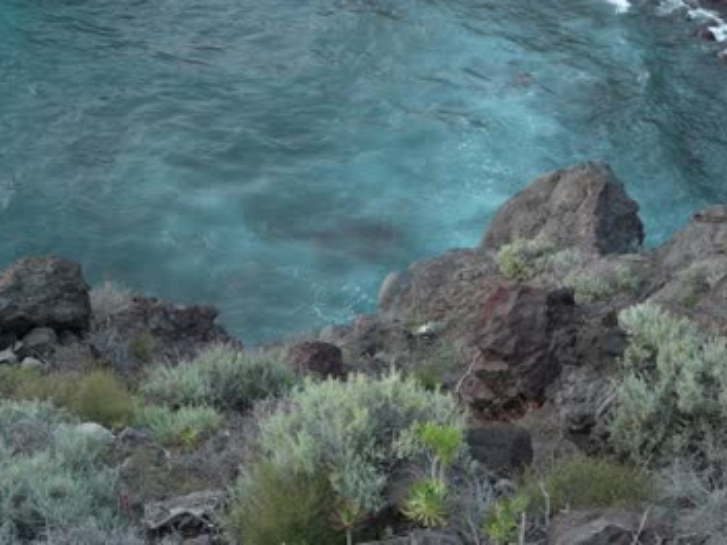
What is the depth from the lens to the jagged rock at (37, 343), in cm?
1159.4
